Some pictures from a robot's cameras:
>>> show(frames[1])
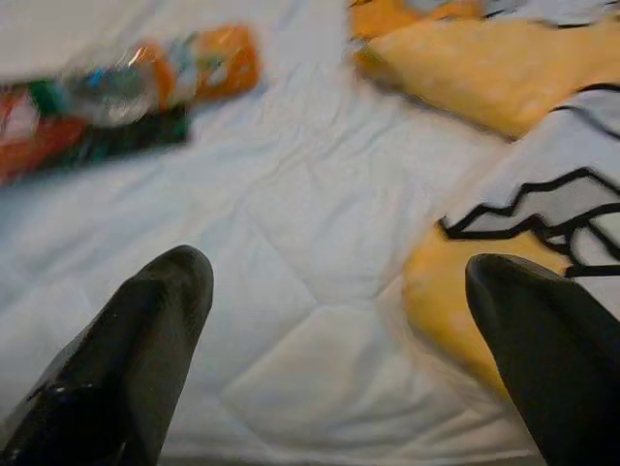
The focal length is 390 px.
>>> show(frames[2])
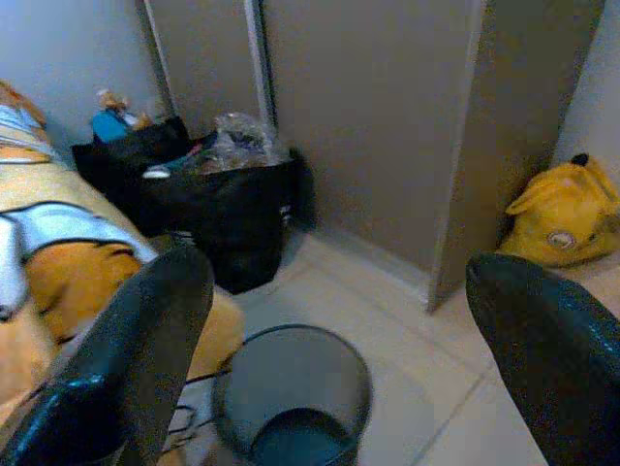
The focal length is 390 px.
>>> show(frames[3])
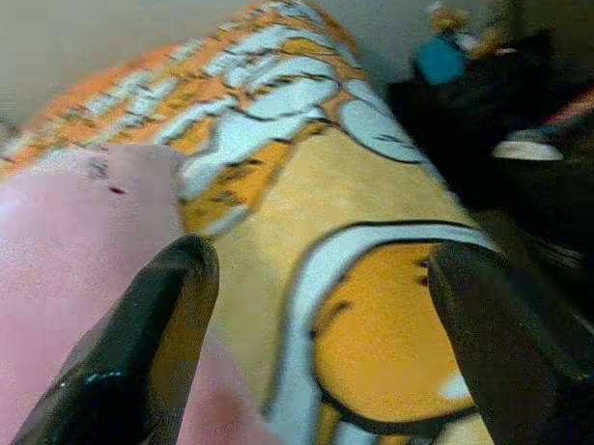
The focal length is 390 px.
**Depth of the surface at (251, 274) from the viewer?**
278 mm

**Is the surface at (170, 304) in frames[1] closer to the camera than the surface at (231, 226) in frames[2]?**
yes

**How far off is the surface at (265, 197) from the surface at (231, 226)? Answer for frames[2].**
112 mm

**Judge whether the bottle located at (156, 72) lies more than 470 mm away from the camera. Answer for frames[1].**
no

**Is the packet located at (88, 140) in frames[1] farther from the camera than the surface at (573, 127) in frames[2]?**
no

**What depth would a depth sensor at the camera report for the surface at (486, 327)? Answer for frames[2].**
94 mm

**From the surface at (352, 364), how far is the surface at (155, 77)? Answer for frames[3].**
774 mm

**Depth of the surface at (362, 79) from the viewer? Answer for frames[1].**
366 mm

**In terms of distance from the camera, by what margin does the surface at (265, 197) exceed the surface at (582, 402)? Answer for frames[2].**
912 mm

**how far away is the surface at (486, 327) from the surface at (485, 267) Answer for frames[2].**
14 mm

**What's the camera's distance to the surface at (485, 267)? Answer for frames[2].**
94 mm

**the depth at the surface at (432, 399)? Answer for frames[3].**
193 mm

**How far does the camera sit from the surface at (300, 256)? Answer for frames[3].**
275 mm

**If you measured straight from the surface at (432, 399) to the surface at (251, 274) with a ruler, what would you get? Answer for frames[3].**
140 mm

